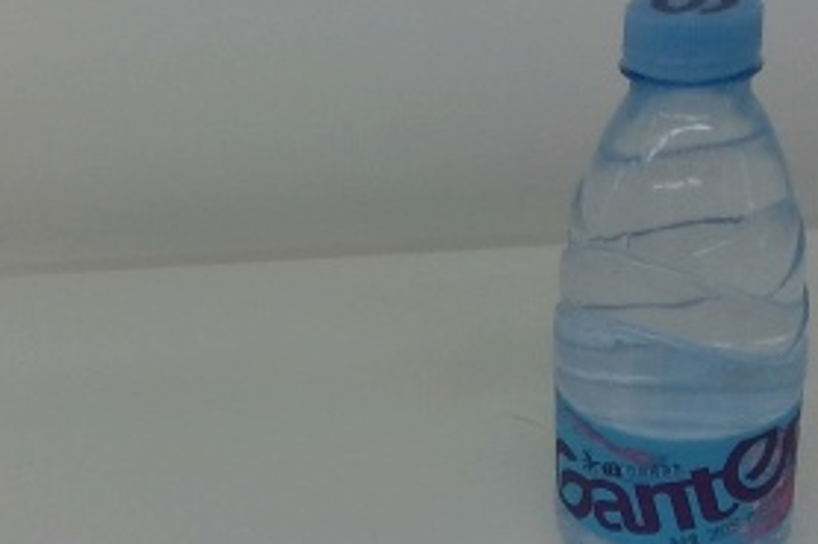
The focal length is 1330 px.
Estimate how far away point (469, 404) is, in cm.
49.0
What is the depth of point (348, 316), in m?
0.56
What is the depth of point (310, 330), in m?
0.55
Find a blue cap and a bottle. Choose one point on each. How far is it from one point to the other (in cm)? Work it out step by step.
Blue cap: at (692, 27), depth ≈ 30.4 cm
Bottle: at (681, 324), depth ≈ 32.7 cm
Difference in the image plane ≈ 6.7 cm
Depth difference = 32.7 − 30.4 = 2.3 cm
Straight-line distance = √(difference in the image plane² + depth difference²) = √(6.7² + 2.3²) = 7.1 cm
